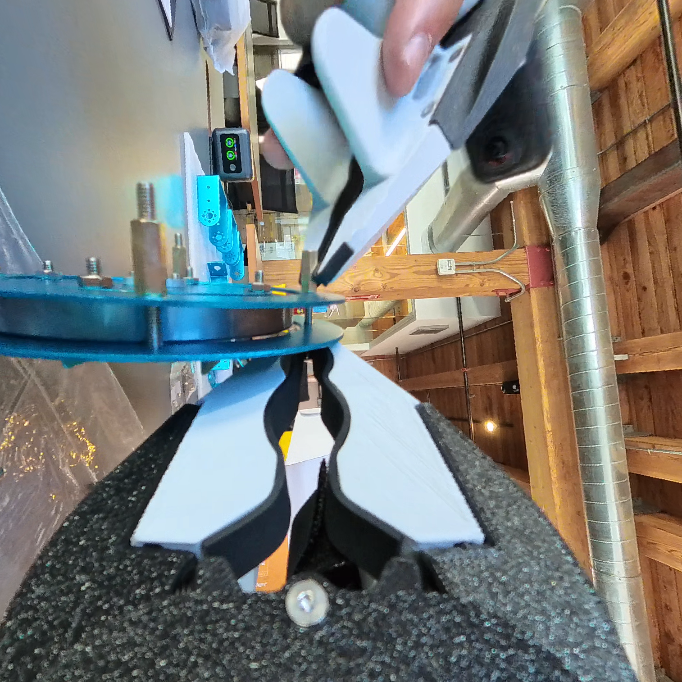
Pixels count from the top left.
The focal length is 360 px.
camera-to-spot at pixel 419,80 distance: 14.7 cm
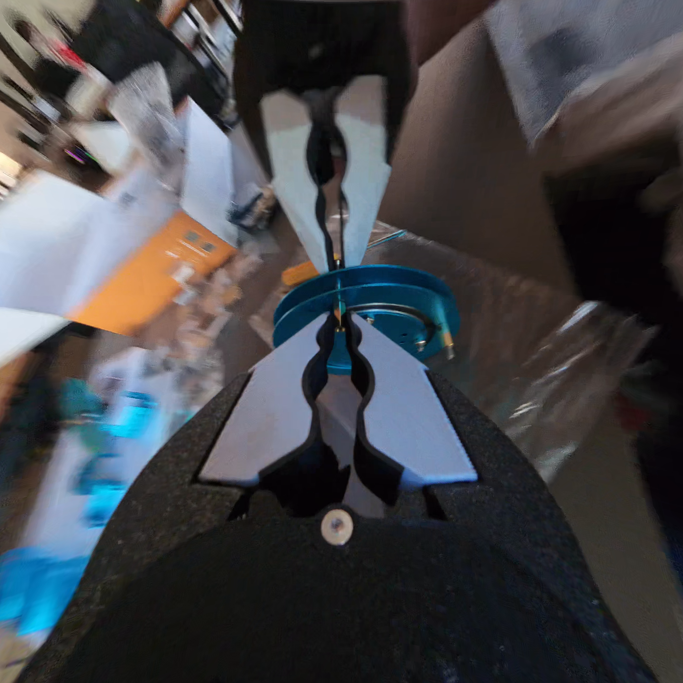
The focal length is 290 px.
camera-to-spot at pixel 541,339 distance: 19.4 cm
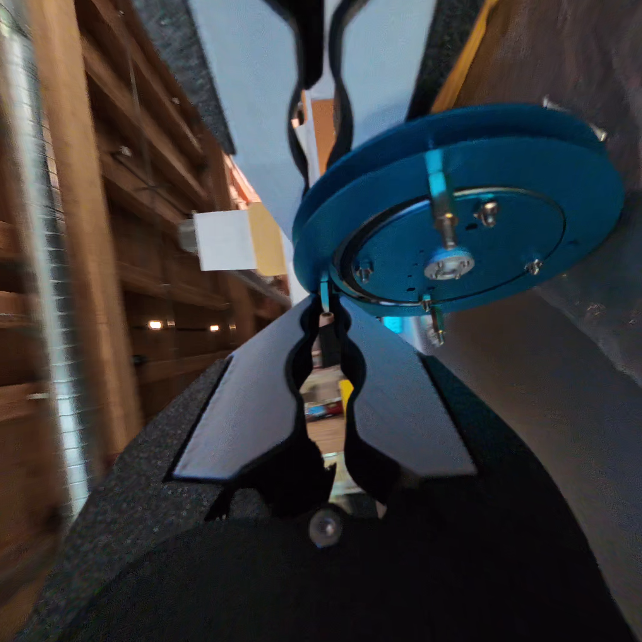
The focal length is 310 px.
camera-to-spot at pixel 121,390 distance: 286.0 cm
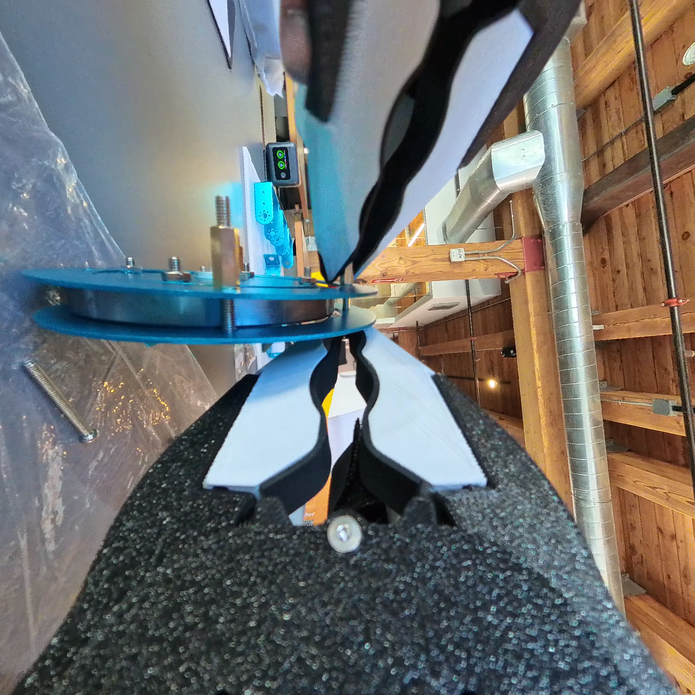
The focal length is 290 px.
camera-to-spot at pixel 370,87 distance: 8.1 cm
